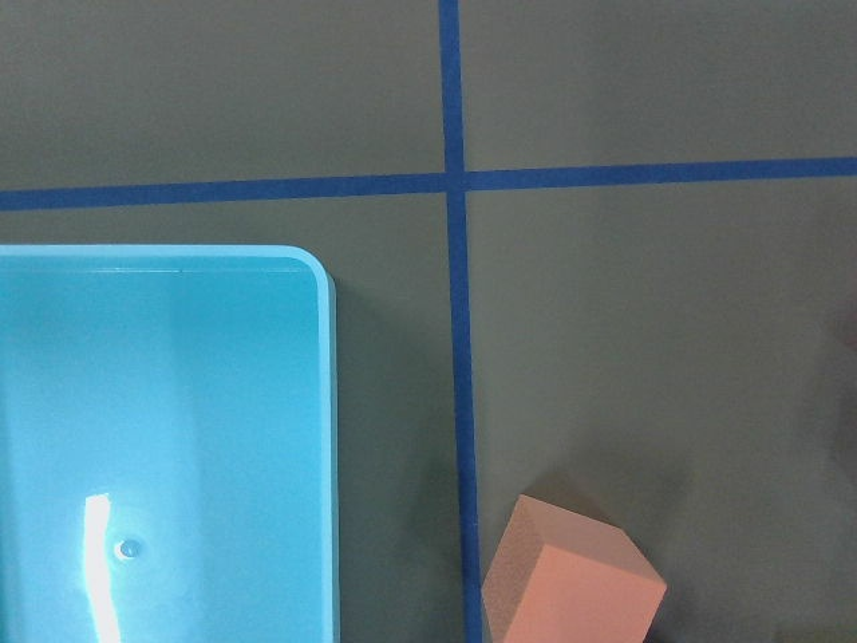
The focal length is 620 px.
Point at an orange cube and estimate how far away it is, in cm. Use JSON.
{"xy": [569, 583], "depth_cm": 28.4}
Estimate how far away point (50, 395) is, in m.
0.329
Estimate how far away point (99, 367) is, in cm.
32.8
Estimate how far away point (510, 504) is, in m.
0.346
